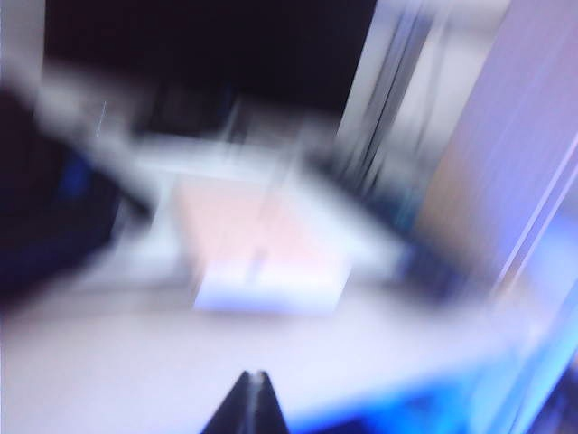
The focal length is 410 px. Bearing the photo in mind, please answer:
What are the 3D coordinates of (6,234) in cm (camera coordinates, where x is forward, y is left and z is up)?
(28.1, 19.8, -1.1)

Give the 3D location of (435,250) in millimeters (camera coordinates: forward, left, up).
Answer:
(653, -221, -51)

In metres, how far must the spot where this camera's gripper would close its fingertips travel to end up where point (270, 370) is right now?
0.333

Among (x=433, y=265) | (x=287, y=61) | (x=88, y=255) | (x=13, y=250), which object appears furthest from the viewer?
(x=287, y=61)

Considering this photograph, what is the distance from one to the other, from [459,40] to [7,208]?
35.24 inches

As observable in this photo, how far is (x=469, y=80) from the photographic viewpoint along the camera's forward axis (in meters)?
0.869

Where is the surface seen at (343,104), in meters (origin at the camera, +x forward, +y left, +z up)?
(0.839, -0.096, 0.232)

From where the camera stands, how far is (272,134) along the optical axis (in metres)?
0.925

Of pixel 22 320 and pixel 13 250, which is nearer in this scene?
pixel 13 250

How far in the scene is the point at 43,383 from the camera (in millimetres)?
318

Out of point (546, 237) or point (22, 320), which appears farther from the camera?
point (546, 237)

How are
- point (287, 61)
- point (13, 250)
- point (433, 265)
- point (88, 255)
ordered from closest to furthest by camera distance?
point (13, 250) → point (88, 255) → point (433, 265) → point (287, 61)

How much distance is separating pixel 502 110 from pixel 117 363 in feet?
2.208

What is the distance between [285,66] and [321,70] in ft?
0.246

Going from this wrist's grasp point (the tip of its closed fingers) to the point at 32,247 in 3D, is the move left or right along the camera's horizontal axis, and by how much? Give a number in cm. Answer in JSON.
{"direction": "left", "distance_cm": 17.7}

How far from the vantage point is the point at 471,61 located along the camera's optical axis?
865 mm

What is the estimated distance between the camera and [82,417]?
0.997 feet

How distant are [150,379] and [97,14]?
19.91 inches

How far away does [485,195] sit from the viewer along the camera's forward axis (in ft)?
2.315

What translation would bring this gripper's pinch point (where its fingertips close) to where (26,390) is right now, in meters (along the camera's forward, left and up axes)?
(0.213, 0.194, -0.091)

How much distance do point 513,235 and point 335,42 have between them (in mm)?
460

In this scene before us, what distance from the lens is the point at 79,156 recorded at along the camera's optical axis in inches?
15.85

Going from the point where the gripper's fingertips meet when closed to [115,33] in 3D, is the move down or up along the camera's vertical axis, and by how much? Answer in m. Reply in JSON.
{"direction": "up", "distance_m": 0.307}

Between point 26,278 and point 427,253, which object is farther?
point 427,253

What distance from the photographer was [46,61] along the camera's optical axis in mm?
580

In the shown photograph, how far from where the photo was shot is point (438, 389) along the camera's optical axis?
0.497m

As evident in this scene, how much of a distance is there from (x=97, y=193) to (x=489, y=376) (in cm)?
54.6
